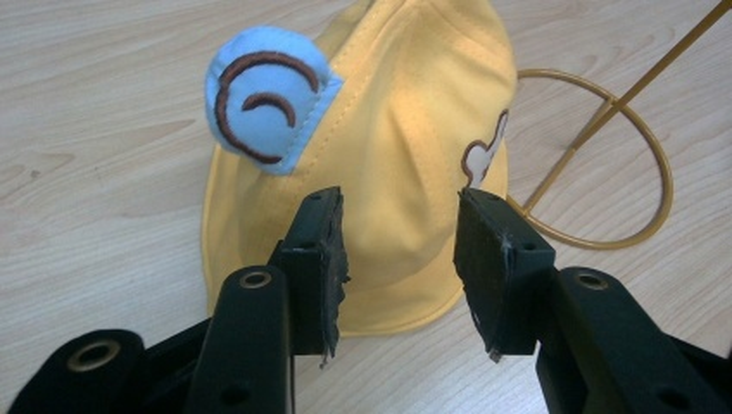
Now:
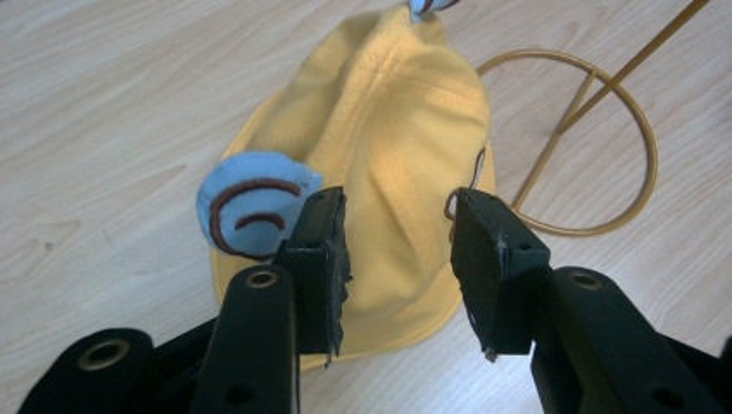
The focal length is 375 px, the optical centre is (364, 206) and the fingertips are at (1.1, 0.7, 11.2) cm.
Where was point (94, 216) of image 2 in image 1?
[89, 153]
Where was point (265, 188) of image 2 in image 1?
[282, 66]
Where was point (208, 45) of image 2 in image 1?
[239, 21]
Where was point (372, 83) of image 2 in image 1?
[405, 1]
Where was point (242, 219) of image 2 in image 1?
[252, 99]
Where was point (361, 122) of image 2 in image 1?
[389, 39]
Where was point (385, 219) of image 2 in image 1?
[399, 159]
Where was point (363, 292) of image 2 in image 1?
[364, 235]
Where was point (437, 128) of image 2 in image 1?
[462, 78]
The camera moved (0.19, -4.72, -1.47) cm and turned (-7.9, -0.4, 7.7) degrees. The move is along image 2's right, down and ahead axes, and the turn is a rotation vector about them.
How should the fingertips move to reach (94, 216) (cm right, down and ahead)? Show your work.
Same point in image 1: (89, 153)
Lens distortion: small
Corrected for the turn = (89, 153) rotated by (7.9, 0.4, -7.7) degrees = (79, 138)
Shift in y = 138 − 216 = -78 px
Pixels from centre = 138 − 206 = -68 px
Depth = (focal length × move down − pixels from centre × move ahead) / shift = (375 × (-4.72) − (-68) × (-1.47)) / (-78) = (-1770 − 99.96) / (-78) = -1869.96 / (-78) = 24.0 cm
Right of the camera ≈ -17.5 cm
Down from the camera ≈ 0.7 cm
From the fingertips = (right, down, depth) − fingertips = (-17.5, 0.7, 24.0) − (1.1, 0.7, 11.2) = (-18.6, 0.0, 12.8) cm
Would the fingertips close on that exact spot? no
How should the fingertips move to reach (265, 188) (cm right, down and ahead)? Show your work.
Same point in image 1: (282, 66)
Lens distortion: small
Corrected for the turn = (282, 66) rotated by (7.9, 0.4, -7.7) degrees = (257, 17)
Shift in y = 17 − 188 = -171 px
Pixels from centre = 17 − 206 = -189 px
Depth = (focal length × move down − pixels from centre × move ahead) / shift = (375 × (-4.72) − (-189) × (-1.47)) / (-171) = (-1770 − 277.83) / (-171) = -2047.83 / (-171) = 12.0 cm
Right of the camera = (x − centre x) × depth / focal length = (265 − 364) × 12.0 / 375 = -3.2 cm
Down from the camera = (y − centre y) × depth / focal length = (188 − 206) × 12.0 / 375 = -0.6 cm
From the fingertips = (right, down, depth) − fingertips = (-3.2, -0.6, 12.0) − (1.1, 0.7, 11.2) = (-4.3, -1.3, 0.8) cm
Would the fingertips close on that exact spot? maybe
